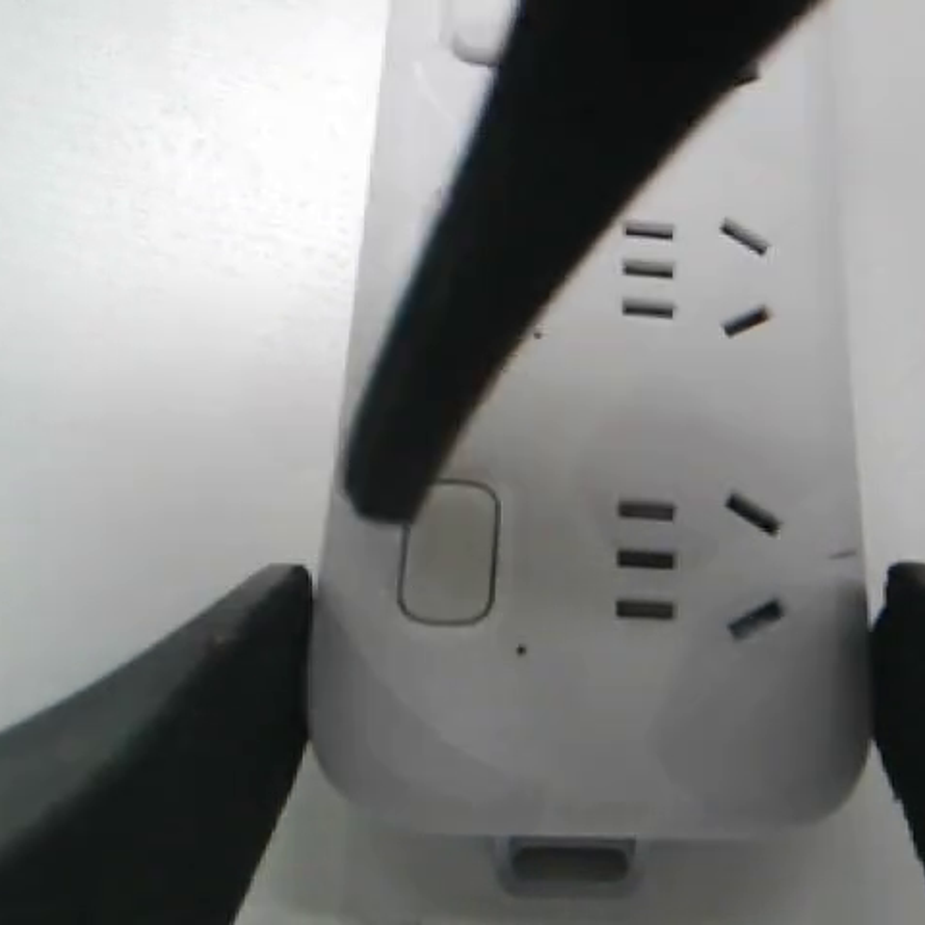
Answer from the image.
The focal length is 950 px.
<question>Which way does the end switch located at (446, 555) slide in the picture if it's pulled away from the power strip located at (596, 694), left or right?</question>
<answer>left</answer>
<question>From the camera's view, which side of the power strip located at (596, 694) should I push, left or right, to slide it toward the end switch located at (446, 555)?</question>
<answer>right</answer>
